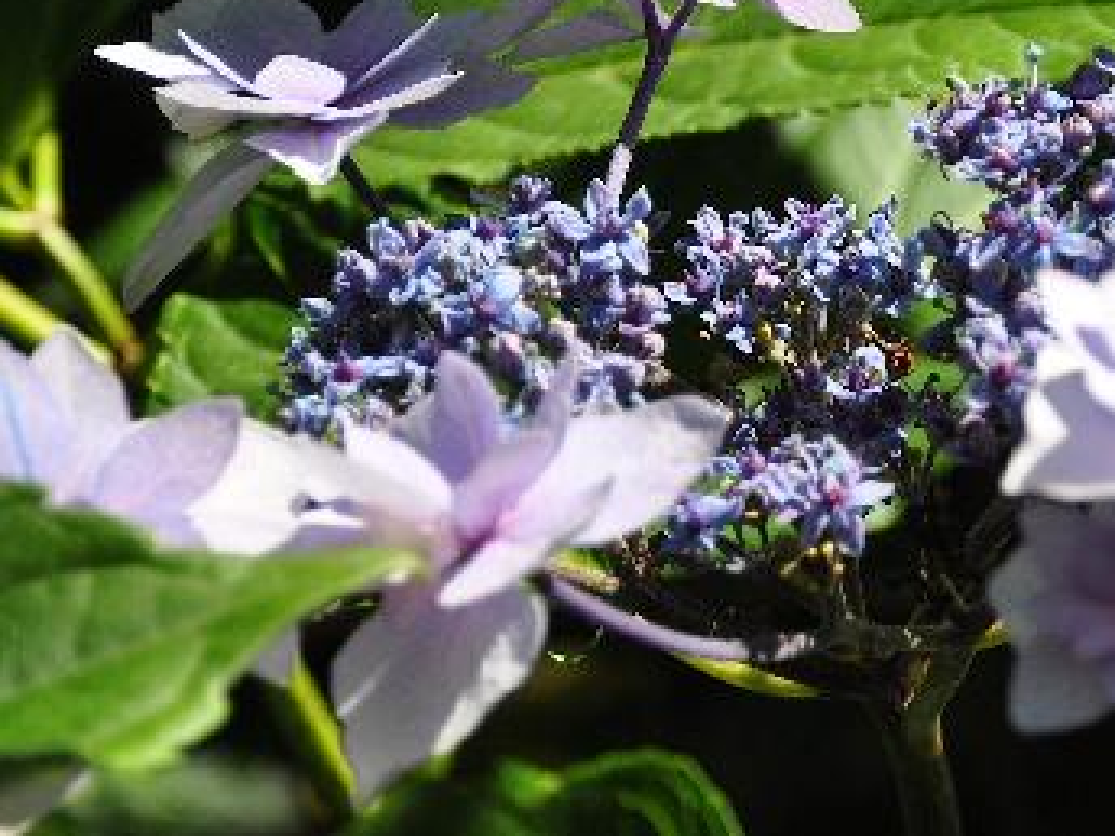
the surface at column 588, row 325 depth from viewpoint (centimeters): 37.2
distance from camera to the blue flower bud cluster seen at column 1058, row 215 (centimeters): 37.8
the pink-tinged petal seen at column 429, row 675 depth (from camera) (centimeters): 33.7
